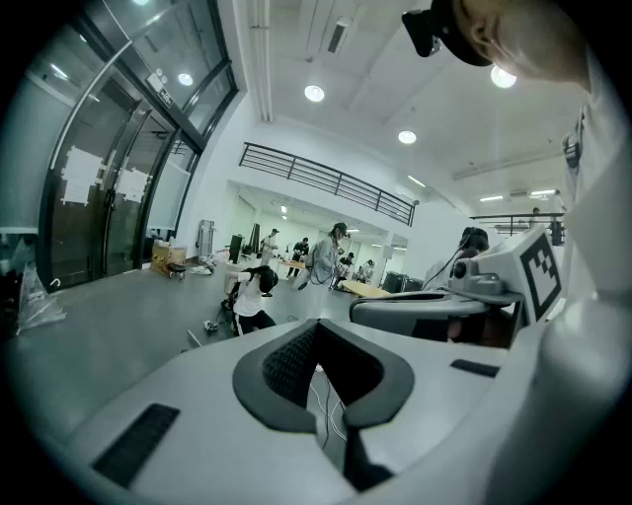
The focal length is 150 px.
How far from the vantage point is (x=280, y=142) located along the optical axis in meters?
4.166

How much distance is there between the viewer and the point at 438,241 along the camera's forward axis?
154.80 inches

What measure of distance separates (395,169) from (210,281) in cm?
697.9

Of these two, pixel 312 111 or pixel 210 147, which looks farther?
pixel 312 111

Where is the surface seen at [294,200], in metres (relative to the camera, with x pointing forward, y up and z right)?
(4.788, 1.633, -0.740)

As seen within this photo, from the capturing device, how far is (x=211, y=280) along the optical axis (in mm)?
2590

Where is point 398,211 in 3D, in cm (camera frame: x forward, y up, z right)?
(512.8, 144.2, 305.9)

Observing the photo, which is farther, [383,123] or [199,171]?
[383,123]

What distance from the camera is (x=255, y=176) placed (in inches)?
154.74

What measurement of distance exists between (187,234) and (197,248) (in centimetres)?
62.5

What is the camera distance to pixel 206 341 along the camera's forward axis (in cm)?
114.9

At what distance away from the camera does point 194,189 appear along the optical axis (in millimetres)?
2541

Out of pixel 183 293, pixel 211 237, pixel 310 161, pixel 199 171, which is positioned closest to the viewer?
pixel 183 293

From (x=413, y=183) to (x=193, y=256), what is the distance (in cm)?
886.4

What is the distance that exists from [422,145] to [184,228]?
7380 millimetres

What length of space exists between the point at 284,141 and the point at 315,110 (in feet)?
4.561

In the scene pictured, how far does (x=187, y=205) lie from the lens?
8.307ft

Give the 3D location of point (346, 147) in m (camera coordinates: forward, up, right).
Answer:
(4.646, 3.642, 1.029)

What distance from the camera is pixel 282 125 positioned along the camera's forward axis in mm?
4150

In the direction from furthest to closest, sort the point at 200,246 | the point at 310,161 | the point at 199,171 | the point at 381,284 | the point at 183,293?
the point at 381,284 > the point at 310,161 > the point at 200,246 > the point at 199,171 > the point at 183,293

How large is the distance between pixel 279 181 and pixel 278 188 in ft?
0.718

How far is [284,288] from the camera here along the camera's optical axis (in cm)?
376.0

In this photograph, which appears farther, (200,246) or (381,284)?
(381,284)
